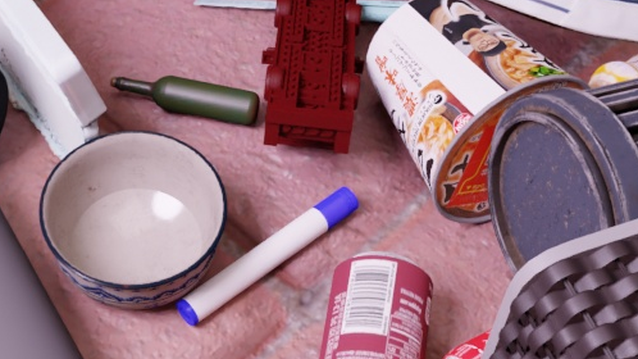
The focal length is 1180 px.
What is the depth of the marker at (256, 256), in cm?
77.0
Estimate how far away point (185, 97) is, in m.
0.815
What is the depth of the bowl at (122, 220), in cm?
74.9
